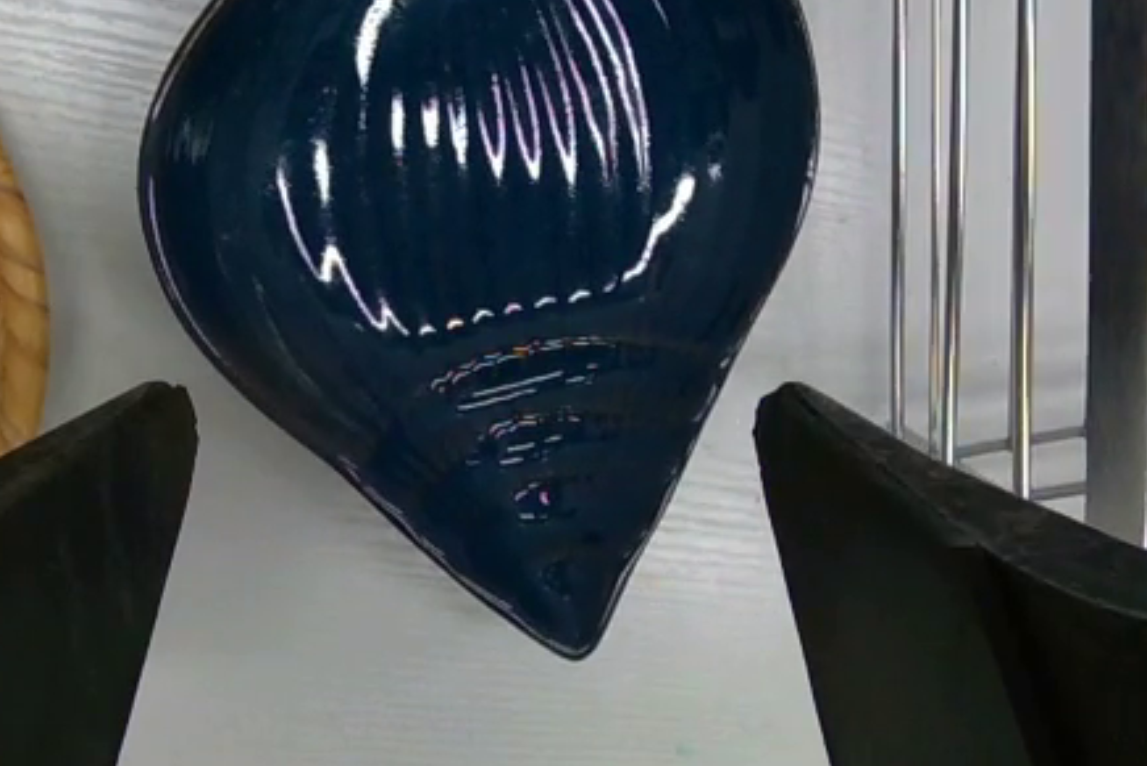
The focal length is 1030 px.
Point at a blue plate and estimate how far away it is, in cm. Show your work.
Location: (482, 140)
Opposite edges: (199, 21), (764, 297)
Span in the image = √((764 - 199)² + (297 - 21)²) = 629 px
Actual span ≈ 14.6 cm
Depth = focal length × actual span / span in the image = 1030 × 14.6 / 629 = 23.9 cm
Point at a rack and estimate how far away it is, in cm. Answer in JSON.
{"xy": [1119, 298], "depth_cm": 21.6}
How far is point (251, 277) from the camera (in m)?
0.219
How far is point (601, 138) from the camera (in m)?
0.242
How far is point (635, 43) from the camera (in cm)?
24.0
